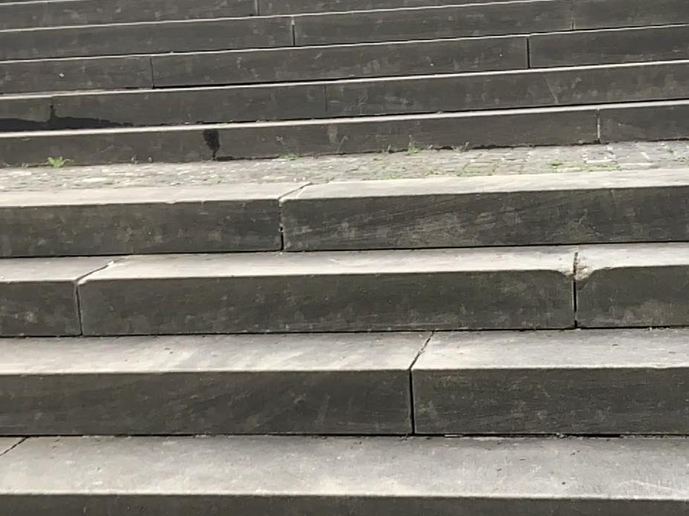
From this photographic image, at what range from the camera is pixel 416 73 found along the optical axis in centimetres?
484

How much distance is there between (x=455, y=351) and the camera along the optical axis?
263 cm

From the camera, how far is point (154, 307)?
2.99 meters

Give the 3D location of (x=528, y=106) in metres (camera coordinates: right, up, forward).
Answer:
(0.69, 0.57, 4.45)

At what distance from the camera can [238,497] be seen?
2184mm

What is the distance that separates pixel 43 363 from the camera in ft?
9.22

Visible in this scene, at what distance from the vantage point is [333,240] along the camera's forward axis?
123 inches

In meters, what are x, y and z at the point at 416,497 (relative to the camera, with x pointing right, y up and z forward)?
(0.13, -0.42, 2.11)

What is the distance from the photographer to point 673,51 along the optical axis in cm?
467

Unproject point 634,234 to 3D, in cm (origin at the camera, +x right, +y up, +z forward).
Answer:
(70, 6, 284)

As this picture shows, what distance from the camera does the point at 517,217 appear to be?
3008mm

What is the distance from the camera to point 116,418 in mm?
2551
